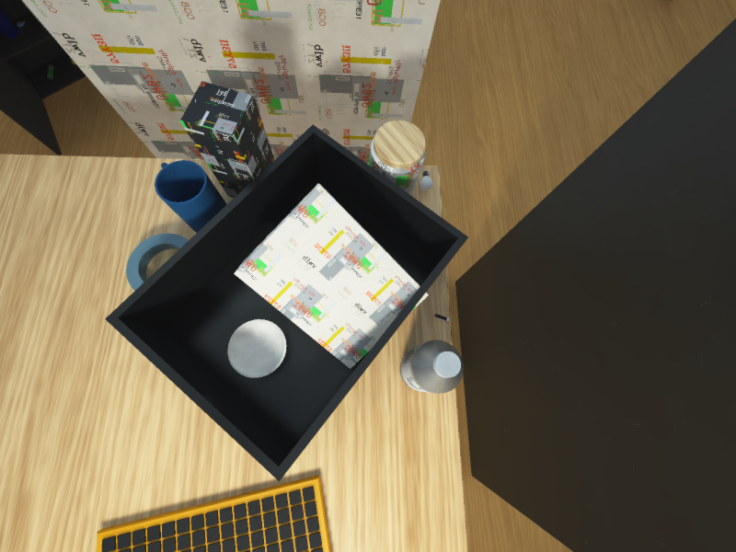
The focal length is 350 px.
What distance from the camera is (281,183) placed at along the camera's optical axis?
56.5 centimetres

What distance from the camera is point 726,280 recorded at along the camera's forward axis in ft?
1.402

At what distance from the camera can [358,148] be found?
1179 mm

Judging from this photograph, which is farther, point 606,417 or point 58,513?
point 606,417

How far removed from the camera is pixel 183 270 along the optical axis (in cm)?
49.8

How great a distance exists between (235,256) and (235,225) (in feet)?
0.255

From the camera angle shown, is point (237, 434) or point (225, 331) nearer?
point (237, 434)

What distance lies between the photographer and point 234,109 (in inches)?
18.25

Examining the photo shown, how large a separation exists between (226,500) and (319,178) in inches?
21.14

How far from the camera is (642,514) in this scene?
545 mm

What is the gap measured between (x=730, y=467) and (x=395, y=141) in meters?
0.600

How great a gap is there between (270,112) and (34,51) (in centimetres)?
156.1

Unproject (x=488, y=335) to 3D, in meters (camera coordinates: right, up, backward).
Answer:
(0.398, -0.195, -1.147)

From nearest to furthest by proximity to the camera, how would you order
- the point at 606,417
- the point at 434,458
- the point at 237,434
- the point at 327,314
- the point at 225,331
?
the point at 237,434
the point at 327,314
the point at 434,458
the point at 225,331
the point at 606,417

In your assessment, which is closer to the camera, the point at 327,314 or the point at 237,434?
the point at 237,434

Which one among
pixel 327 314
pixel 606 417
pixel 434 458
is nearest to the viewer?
pixel 327 314

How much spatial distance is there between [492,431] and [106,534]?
3.270 ft

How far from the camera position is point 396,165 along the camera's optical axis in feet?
1.722

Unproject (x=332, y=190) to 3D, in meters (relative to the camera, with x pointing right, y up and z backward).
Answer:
(-0.066, 0.159, -0.650)

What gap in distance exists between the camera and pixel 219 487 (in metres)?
0.503

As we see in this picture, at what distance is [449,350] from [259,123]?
0.420 m

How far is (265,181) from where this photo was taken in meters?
0.525

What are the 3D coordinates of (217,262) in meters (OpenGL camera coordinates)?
(-0.242, 0.021, -0.561)
